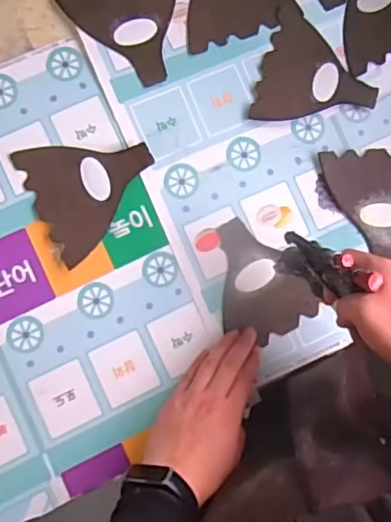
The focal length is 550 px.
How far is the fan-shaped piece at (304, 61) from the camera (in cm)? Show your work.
Edges: (253, 91), (377, 91)
Actual size ≈ 14.2 cm
Apparent size = 377 - 253 = 124 px
Distance from the camera = focal length · actual size / apparent size = 550 · 14.2 / 124 = 63.0 cm
